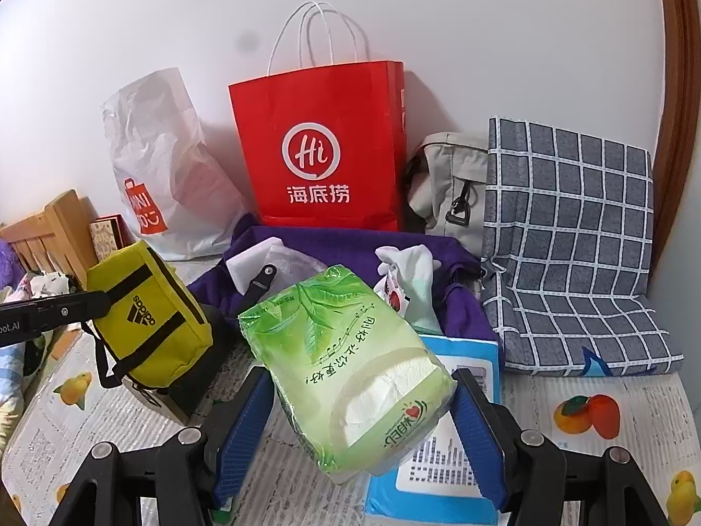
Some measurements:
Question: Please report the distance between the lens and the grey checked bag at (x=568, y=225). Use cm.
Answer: Around 33.2 centimetres

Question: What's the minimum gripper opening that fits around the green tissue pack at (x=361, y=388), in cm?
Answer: Around 5.3 centimetres

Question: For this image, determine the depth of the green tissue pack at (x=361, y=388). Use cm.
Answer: Around 10.1 centimetres

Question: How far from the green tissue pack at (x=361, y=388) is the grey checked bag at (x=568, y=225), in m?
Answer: Around 0.360 metres

